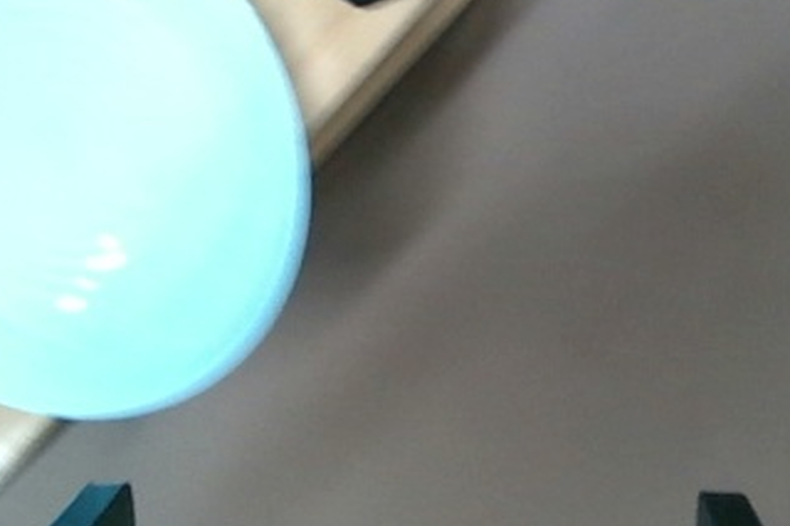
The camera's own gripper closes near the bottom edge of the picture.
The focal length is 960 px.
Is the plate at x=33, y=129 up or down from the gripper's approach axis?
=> Up
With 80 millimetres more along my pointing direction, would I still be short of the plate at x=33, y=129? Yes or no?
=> Yes
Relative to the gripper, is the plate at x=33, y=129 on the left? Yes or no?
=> Yes
